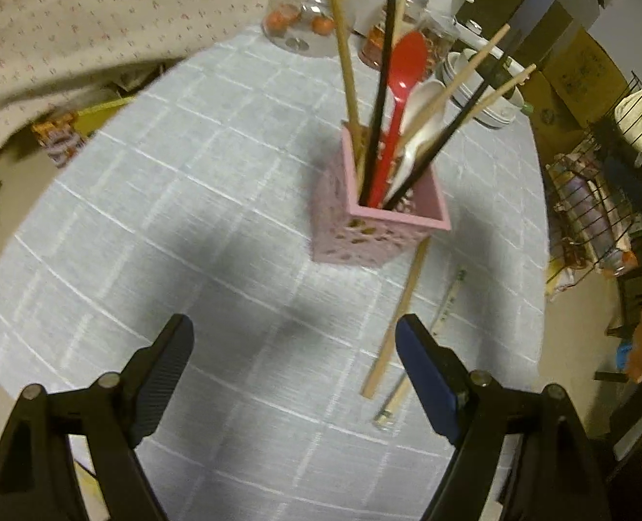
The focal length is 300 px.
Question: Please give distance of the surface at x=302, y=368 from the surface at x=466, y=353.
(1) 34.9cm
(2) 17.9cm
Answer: 2

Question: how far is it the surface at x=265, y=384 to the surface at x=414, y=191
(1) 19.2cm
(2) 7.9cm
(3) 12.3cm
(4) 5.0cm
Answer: 1

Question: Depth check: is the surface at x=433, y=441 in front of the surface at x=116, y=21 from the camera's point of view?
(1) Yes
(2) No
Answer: 1

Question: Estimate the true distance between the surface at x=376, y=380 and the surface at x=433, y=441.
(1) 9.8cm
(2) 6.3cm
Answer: 1

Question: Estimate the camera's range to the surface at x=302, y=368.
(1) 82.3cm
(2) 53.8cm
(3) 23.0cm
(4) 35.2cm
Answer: 3

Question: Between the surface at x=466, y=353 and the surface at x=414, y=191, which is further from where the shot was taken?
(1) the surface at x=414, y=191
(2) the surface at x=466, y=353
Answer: 2

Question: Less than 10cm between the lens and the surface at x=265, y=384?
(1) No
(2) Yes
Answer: 1

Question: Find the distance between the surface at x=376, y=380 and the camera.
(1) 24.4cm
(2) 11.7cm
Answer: 1

